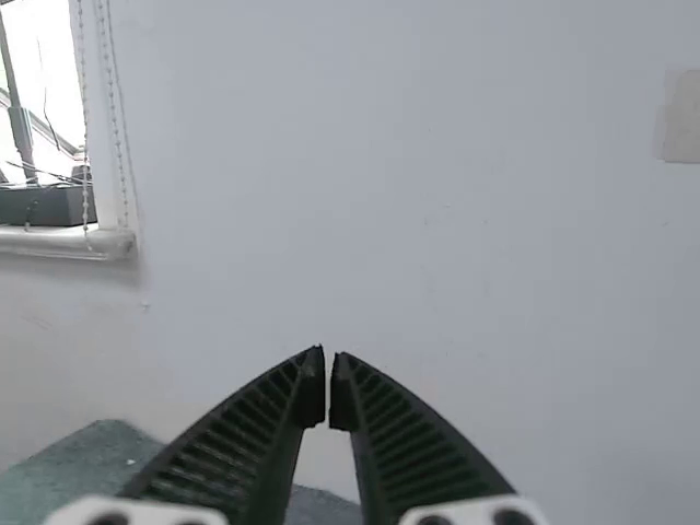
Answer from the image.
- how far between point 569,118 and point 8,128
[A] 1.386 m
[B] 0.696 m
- [B] 0.696 m
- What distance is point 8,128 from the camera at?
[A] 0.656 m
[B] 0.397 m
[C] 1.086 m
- [A] 0.656 m
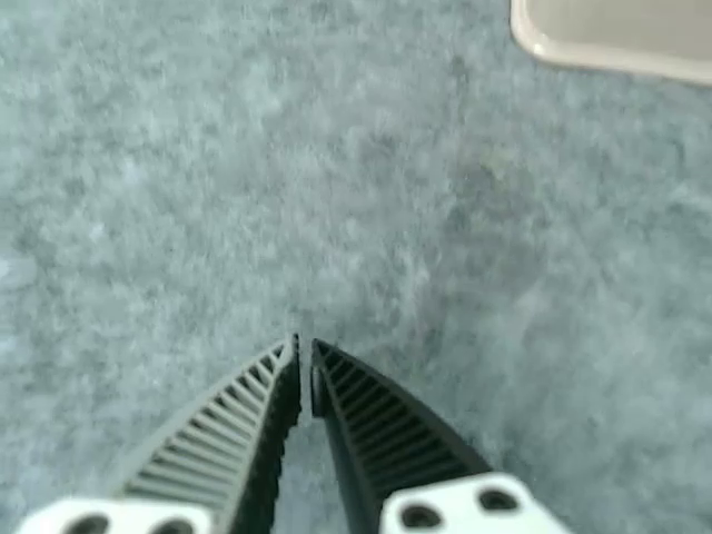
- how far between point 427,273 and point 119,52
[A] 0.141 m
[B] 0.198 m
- [A] 0.141 m
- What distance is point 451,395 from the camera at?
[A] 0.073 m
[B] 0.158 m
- [B] 0.158 m
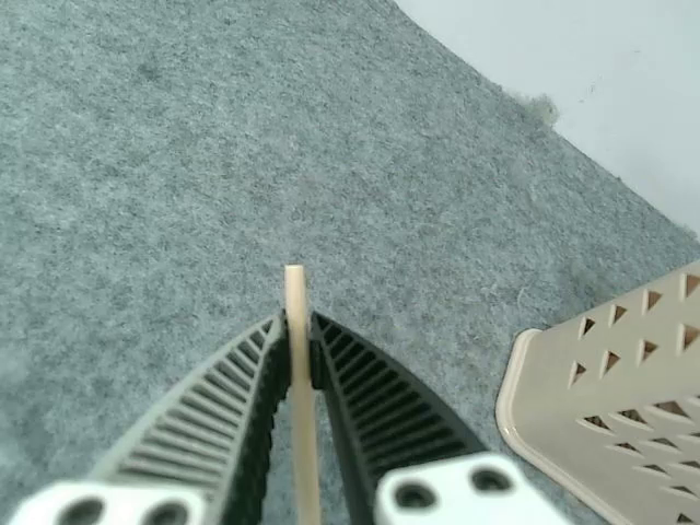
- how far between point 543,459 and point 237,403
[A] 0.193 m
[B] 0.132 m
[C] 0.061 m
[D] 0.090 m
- [A] 0.193 m
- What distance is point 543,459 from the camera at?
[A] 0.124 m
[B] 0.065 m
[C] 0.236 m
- [C] 0.236 m
